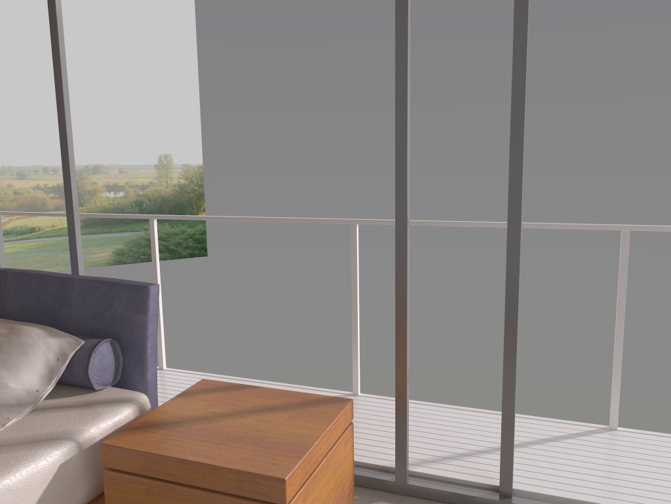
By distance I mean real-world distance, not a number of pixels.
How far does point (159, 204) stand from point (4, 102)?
5993 millimetres

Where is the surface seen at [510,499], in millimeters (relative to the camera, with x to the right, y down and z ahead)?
(701, 986, 2323)

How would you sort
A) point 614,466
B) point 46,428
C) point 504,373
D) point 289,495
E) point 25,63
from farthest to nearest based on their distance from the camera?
point 25,63 > point 614,466 > point 504,373 > point 46,428 > point 289,495

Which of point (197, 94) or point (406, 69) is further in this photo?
point (197, 94)

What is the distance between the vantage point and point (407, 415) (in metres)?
2.40

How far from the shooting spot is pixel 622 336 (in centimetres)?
278

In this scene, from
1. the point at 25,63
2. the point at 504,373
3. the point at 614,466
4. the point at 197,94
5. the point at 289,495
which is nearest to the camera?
the point at 289,495

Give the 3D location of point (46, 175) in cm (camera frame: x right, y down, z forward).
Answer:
(-995, -263, 2004)

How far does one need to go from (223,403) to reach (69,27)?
21398 millimetres

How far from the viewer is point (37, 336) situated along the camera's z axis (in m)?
2.17

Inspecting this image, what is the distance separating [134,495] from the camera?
1.76 meters

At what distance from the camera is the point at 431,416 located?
9.97 ft

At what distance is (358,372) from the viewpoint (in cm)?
330

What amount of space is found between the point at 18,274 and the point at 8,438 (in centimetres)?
90

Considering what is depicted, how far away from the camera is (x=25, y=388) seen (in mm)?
2032

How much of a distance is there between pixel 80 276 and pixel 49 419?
2.18 feet

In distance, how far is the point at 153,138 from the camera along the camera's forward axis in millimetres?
21655

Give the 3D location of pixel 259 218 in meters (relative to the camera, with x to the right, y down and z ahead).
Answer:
(-0.44, -0.20, 3.36)

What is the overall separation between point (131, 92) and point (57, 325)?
20.6 meters

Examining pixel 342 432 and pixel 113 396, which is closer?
pixel 342 432

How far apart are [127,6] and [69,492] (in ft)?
72.4

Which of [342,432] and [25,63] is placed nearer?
[342,432]

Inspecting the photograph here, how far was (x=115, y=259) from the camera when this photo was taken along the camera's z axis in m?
21.5
